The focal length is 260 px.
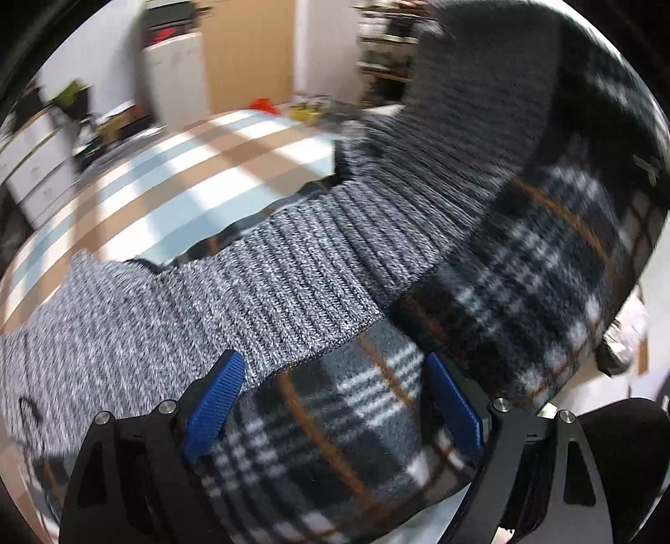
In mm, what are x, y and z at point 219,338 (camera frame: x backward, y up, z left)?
(-113, -25, 55)

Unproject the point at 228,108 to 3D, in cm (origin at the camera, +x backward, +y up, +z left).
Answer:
(-134.0, 121.4, 72.1)

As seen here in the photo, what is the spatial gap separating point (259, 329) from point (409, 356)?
71mm

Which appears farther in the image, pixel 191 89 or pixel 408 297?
pixel 191 89

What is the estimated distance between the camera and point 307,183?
0.681ft

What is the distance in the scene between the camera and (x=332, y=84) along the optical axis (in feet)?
4.304

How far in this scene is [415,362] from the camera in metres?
0.113

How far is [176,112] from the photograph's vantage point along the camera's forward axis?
2.644 feet

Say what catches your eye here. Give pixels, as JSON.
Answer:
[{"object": "grey knit garment", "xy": [292, 268]}]

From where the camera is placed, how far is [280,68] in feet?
4.405

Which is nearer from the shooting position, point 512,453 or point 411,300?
point 512,453

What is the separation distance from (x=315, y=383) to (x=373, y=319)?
41mm

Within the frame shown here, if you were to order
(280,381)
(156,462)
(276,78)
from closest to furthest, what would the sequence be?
(156,462), (280,381), (276,78)

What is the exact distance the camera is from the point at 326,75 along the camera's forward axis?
128.4cm

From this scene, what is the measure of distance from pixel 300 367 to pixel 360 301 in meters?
0.042

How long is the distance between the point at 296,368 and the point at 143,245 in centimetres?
17.6

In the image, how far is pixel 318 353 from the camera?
11.4 centimetres

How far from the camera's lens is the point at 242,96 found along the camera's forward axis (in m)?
1.342
